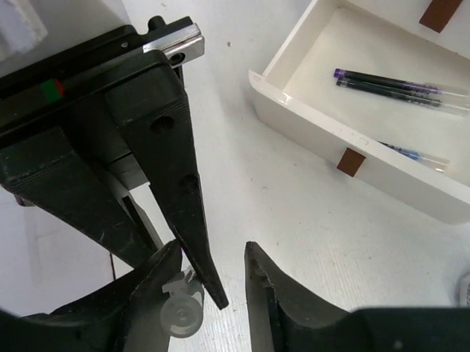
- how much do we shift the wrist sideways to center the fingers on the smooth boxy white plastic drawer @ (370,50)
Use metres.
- Right 0.173 m.
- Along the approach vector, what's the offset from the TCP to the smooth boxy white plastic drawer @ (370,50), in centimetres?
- 31.2 cm.
